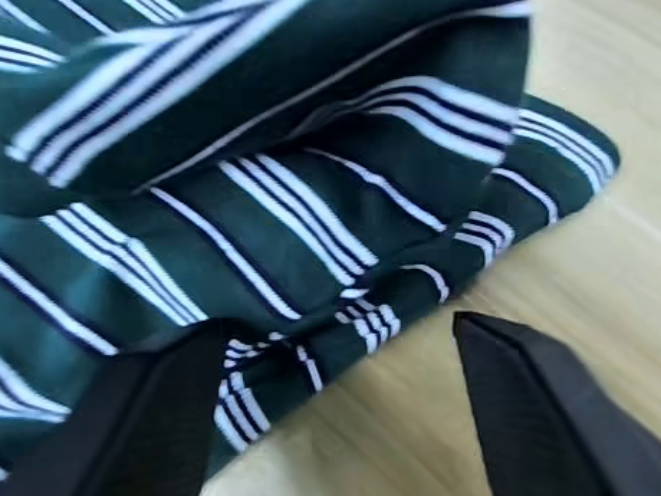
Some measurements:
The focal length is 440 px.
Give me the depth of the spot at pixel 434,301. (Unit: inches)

4.7 in

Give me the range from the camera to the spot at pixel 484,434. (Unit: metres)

0.085 m

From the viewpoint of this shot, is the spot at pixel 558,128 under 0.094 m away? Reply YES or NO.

NO

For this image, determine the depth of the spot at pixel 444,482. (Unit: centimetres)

10.8 cm

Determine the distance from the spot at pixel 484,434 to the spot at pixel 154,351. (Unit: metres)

0.065 m

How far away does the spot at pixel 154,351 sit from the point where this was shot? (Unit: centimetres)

7.4 cm

